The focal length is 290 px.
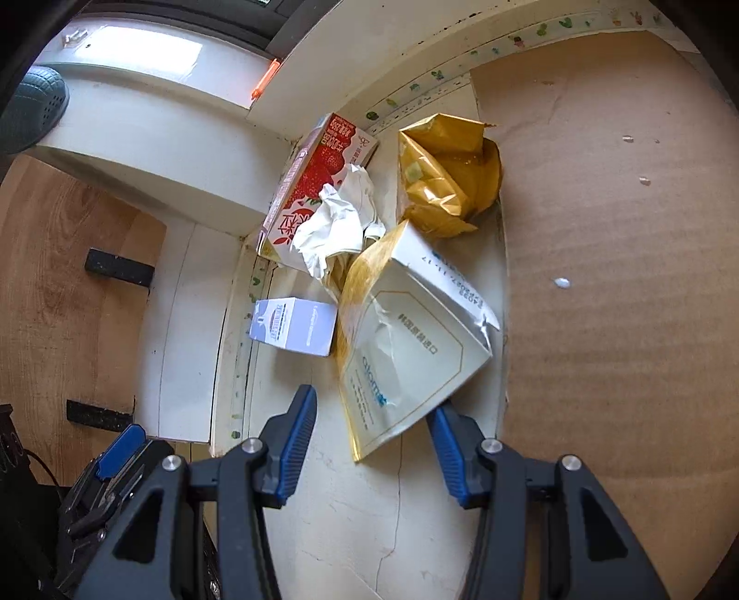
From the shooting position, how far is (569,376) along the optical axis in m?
0.08

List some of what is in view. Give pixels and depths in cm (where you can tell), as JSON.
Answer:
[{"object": "crumpled gold bag", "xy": [448, 173], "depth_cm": 10.2}, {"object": "blue-white carton", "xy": [296, 326], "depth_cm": 17.6}, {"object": "cardboard sheet", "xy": [623, 257]}, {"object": "flat yellow-white pouch", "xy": [406, 350], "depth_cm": 10.0}, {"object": "red strawberry carton", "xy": [318, 179], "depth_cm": 20.6}]

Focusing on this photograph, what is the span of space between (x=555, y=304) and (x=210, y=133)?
32.3cm

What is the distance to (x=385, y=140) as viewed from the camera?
0.21 metres

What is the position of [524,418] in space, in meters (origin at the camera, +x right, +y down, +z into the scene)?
(0.056, 0.036, 0.087)

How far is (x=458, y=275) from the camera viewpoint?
101 millimetres

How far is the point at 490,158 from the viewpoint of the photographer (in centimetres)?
10.1

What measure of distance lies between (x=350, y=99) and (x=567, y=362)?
0.867ft

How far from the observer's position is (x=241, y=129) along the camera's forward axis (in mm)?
234

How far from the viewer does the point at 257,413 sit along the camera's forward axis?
10.95 inches

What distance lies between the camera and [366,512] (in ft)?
0.46

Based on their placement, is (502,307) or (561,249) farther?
(502,307)

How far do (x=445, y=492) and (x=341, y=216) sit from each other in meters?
0.17

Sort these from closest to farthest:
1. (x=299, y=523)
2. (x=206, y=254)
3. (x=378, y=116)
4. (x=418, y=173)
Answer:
(x=418, y=173) < (x=299, y=523) < (x=378, y=116) < (x=206, y=254)

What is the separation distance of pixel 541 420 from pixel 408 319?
6.1 centimetres

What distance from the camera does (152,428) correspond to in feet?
0.77

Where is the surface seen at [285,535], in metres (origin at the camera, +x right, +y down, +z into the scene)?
(-0.079, 0.203, 0.197)
